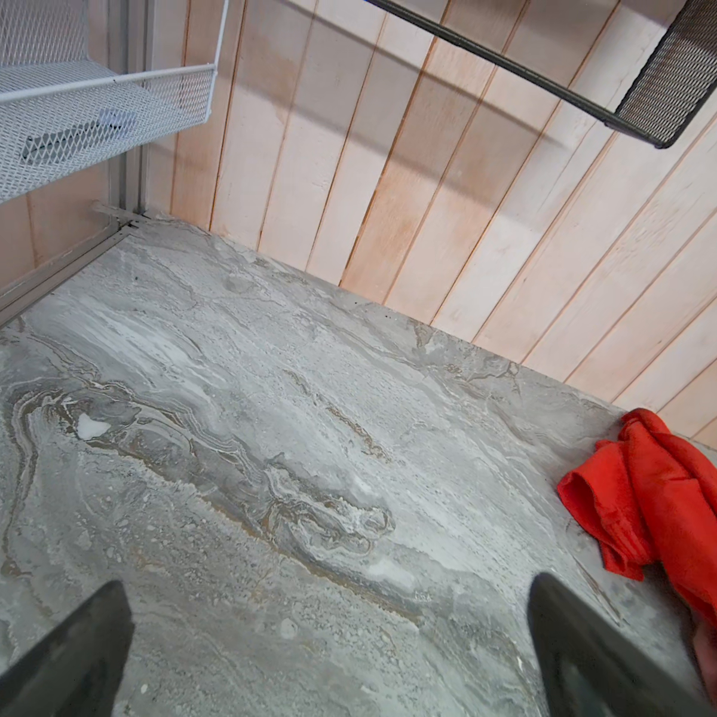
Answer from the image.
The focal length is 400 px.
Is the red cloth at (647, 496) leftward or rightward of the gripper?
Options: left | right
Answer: right
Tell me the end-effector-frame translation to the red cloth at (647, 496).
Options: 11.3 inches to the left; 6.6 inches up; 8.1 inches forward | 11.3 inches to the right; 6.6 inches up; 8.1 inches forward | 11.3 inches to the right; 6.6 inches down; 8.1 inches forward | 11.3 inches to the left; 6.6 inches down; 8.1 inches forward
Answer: 11.3 inches to the right; 6.6 inches down; 8.1 inches forward
